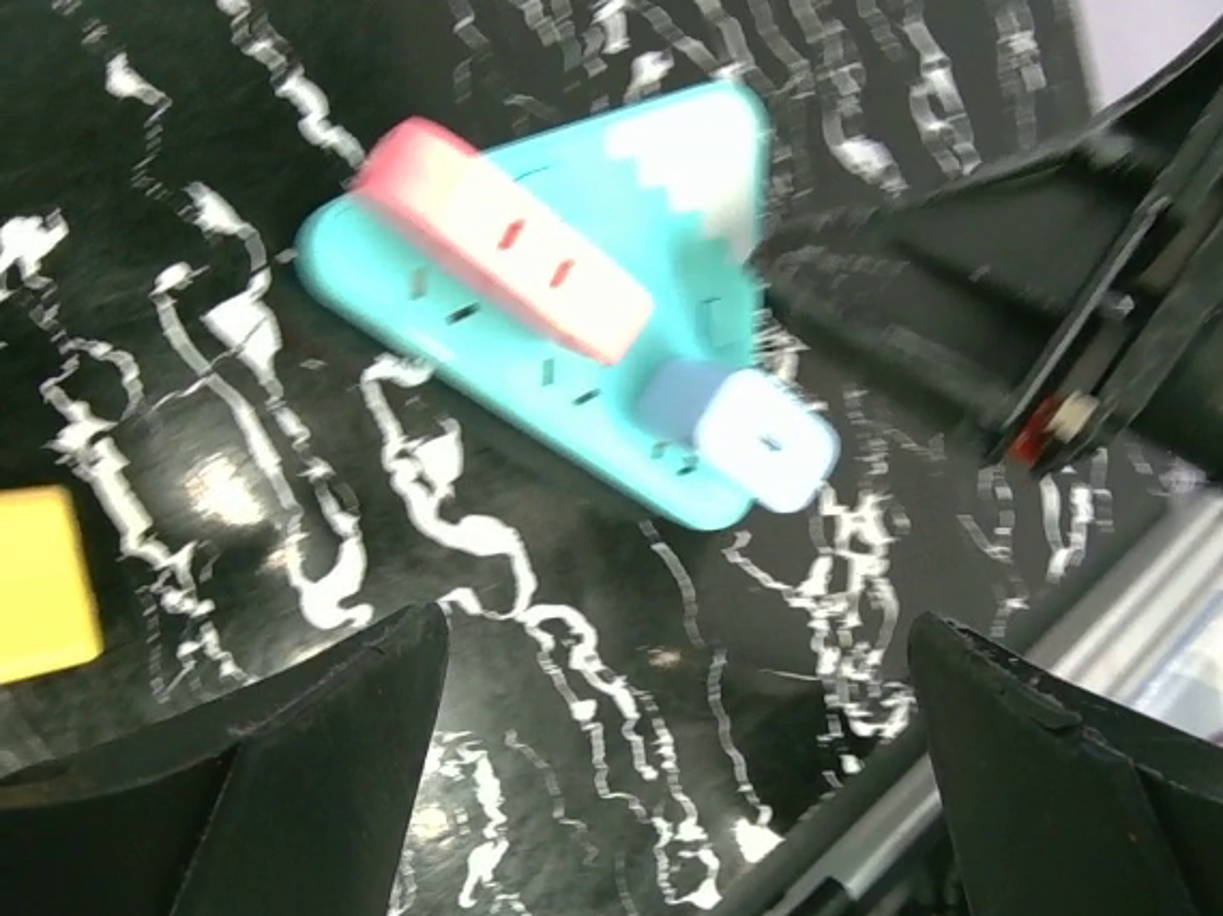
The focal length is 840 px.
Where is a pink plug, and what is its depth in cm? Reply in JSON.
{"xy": [509, 234], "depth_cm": 16.9}
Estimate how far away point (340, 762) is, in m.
0.10
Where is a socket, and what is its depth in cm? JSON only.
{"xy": [539, 303], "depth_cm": 17.6}
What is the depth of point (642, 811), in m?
0.30
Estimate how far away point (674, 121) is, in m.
0.23
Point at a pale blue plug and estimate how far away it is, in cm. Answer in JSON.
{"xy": [741, 430], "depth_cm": 22.2}
